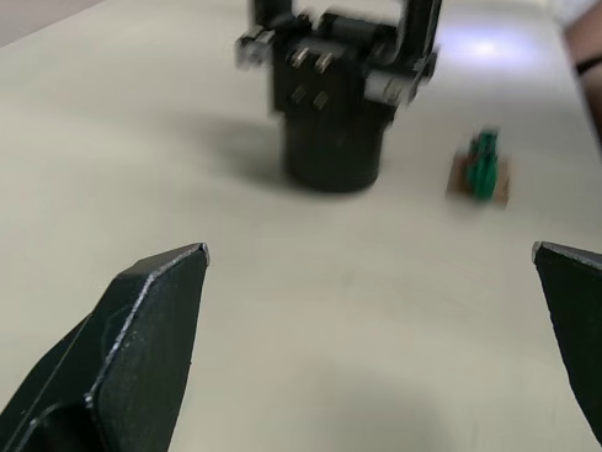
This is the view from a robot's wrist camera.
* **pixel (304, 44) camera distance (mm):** 199
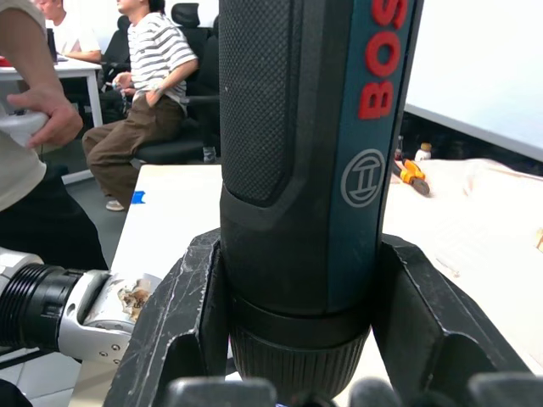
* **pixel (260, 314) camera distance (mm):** 73
